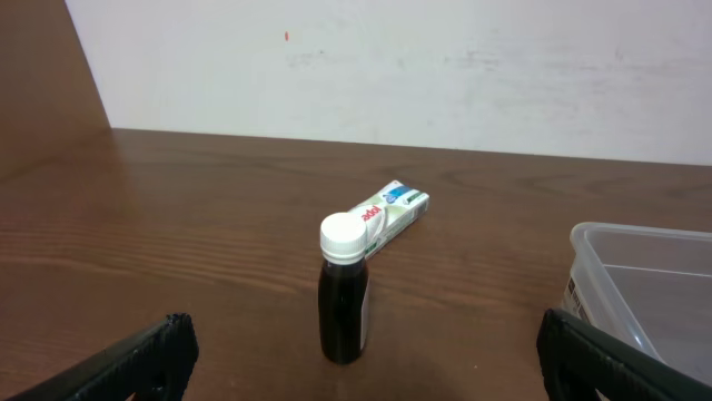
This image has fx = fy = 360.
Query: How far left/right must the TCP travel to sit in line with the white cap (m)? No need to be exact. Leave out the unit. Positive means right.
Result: -0.01
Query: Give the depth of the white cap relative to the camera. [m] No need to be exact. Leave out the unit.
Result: 0.23
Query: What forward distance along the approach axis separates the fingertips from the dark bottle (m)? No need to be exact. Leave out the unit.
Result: 0.12
